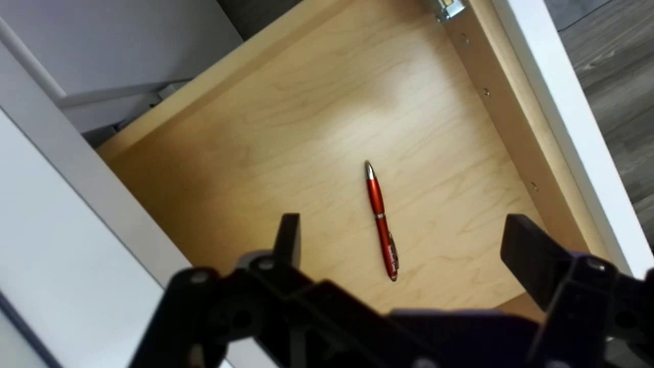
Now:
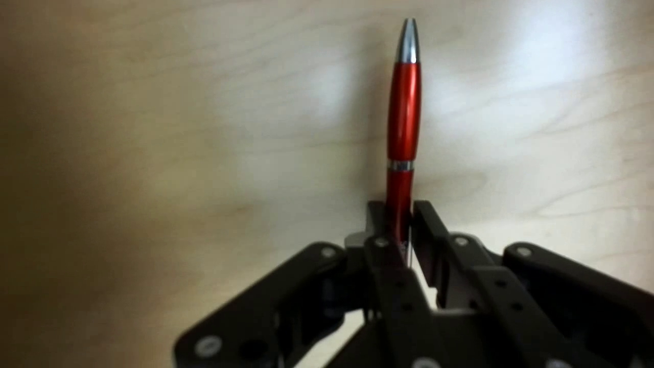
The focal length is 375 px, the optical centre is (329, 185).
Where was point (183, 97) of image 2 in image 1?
hidden
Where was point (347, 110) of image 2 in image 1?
[359, 218]
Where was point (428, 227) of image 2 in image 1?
on the gripper
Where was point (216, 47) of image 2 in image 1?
[299, 210]
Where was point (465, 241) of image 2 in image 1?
on the gripper
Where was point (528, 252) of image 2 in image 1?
on the gripper
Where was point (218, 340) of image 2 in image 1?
on the gripper
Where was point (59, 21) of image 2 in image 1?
[235, 219]
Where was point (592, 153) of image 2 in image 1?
[468, 203]
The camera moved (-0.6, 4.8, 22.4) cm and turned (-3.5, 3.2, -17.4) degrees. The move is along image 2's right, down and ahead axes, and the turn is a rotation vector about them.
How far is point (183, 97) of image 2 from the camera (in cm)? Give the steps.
In image 1: hidden, so can't triangulate
Estimated depth ≈ 17.1 cm
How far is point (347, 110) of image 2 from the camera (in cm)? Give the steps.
In image 1: (359, 218)
Lens distortion: small
Without the rotation = (359, 218) rotated by (3.5, -3.2, 17.4) degrees = (331, 200)
Shift in y = 200 - 110 = 90 px
Pixels from centre = 200 - 185 = 15 px
Depth = (focal length * move down - pixels from centre * move ahead) / shift = (375 * 4.8 - 15 * 22.4) / 90 = (1800 - 336) / 90 = 1464 / 90 = 16.3 cm
